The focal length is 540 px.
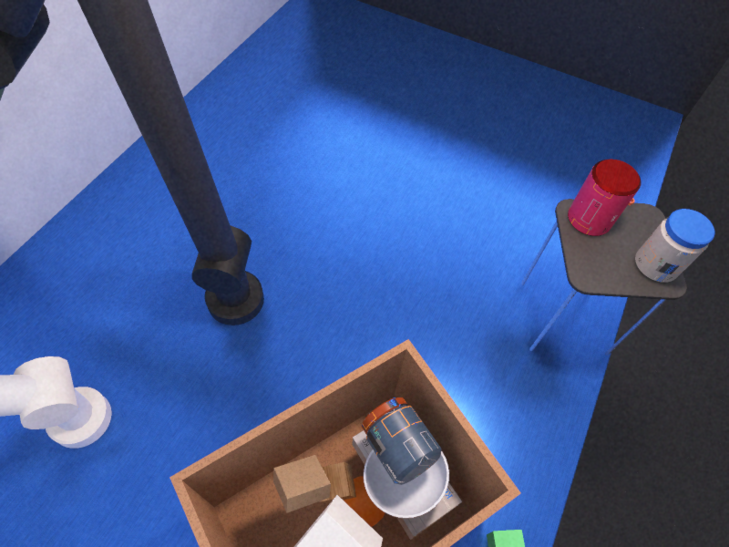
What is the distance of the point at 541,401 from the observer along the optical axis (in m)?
1.006

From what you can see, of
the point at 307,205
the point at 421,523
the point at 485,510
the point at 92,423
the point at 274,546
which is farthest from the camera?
the point at 307,205

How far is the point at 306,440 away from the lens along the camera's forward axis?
889 millimetres

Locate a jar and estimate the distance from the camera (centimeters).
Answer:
(400, 440), 73.7 centimeters

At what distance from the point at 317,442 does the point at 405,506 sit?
0.707 ft

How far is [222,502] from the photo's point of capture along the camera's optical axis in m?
0.887

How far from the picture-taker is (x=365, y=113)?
139.8cm

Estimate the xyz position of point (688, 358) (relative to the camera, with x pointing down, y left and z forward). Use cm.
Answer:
(27.4, -104.1, 173.0)

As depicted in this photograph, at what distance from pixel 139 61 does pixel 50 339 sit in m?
0.673

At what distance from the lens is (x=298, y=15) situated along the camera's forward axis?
1.609 metres

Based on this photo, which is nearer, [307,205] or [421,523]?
[421,523]

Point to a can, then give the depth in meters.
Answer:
(603, 197), 0.815 meters

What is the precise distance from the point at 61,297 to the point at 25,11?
2.175ft

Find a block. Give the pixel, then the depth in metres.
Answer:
[340,481], 0.795 metres

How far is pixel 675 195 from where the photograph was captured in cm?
210.0

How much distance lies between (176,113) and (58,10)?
0.549 metres

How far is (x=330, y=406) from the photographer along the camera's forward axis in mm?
816

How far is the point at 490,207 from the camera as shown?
1249 mm

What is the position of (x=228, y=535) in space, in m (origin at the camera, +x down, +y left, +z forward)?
(0.419, 0.218, 0.862)

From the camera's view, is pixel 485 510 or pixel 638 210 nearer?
pixel 485 510

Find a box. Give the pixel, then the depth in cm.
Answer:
[301, 483], 74.8 cm
